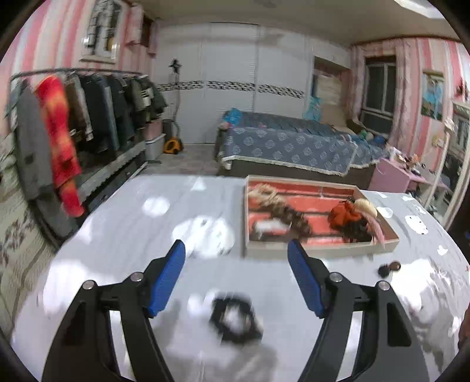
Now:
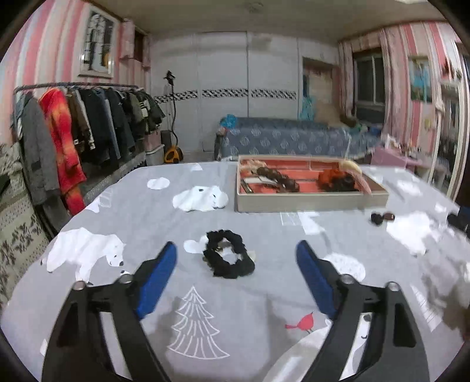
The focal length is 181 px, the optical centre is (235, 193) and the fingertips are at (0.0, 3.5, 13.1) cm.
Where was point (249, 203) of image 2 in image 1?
[258, 252]
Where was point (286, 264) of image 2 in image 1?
[294, 329]
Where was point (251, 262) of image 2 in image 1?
[259, 331]
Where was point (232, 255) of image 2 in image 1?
[240, 324]
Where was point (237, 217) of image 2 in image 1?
[244, 267]
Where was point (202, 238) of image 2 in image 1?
[207, 295]
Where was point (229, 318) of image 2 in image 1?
out of view
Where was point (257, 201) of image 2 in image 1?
[267, 253]
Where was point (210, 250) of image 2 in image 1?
[217, 319]
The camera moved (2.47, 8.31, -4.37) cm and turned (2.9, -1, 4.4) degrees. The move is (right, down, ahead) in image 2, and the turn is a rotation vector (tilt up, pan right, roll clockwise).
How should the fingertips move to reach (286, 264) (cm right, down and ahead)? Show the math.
Same point in image 1: (294, 329)
Lens distortion: too large to triangulate
Depth by eye ≈ 20.1 cm
Right of the camera ≈ 6.2 cm
Down from the camera ≈ 8.6 cm
From the fingertips = (right, down, depth) - fingertips = (6.2, 8.6, 20.1) - (0.0, 3.5, 13.1) = (6.2, 5.1, 7.0) cm
Would closing now pinch that exact spot? no
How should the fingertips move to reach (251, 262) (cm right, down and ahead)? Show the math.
Same point in image 1: (259, 331)
Lens distortion: too large to triangulate
Depth by eye ≈ 19.6 cm
Right of the camera ≈ 1.8 cm
Down from the camera ≈ 7.9 cm
From the fingertips = (right, down, depth) - fingertips = (1.8, 7.9, 19.6) - (0.0, 3.5, 13.1) = (1.8, 4.4, 6.5) cm
Would closing now pinch that exact spot? no
